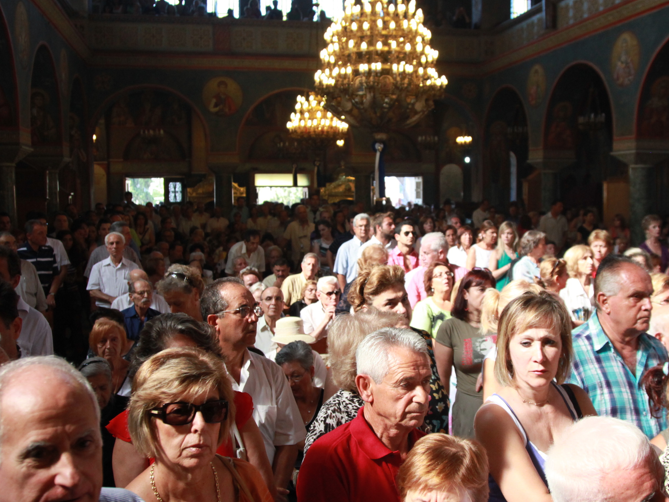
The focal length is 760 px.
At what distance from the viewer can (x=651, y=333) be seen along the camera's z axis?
13.0 ft

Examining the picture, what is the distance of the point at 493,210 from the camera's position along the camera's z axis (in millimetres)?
17471

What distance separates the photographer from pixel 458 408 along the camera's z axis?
13.3 ft

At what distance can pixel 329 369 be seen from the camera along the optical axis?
3.72 meters

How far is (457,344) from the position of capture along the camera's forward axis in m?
4.25

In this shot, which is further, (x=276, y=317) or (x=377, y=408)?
(x=276, y=317)

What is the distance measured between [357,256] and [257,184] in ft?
55.0

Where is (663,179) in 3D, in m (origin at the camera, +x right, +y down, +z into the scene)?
(8.37, -1.82, 18.83)

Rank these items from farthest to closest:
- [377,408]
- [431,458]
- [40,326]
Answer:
[40,326], [377,408], [431,458]

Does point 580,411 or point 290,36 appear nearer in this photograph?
point 580,411

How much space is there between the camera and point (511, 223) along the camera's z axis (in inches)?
305

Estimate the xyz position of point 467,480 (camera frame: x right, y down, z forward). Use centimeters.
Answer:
(37, 63, 207)

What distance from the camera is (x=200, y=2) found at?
67.5 ft

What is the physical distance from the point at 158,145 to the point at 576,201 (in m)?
12.9

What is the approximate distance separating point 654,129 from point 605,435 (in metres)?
13.2

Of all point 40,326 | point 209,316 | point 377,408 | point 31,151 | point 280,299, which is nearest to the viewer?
point 377,408

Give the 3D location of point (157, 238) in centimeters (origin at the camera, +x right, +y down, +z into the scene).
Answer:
(-311, -22, 1366)

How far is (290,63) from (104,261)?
13.9m

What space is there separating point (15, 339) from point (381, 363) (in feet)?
7.57

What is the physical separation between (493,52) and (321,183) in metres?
7.11

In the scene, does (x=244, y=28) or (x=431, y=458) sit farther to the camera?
(x=244, y=28)

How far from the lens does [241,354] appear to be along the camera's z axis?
3484 mm

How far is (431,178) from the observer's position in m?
25.3
